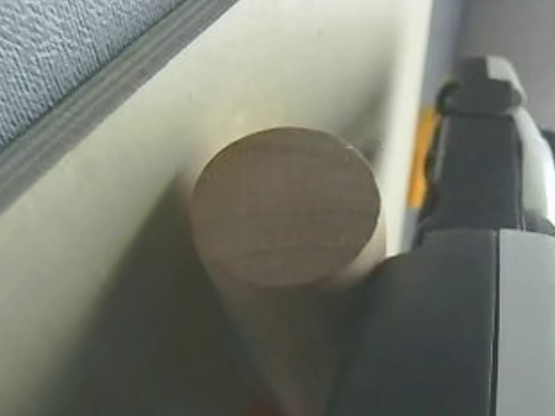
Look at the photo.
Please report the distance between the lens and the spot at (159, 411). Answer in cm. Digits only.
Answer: 10.0
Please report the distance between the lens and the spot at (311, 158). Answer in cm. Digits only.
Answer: 8.4
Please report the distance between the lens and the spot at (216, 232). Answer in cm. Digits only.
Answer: 8.1
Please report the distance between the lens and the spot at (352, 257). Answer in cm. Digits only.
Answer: 7.6
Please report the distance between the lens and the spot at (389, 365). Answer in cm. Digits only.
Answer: 6.2
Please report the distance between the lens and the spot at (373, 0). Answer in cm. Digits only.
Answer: 14.1
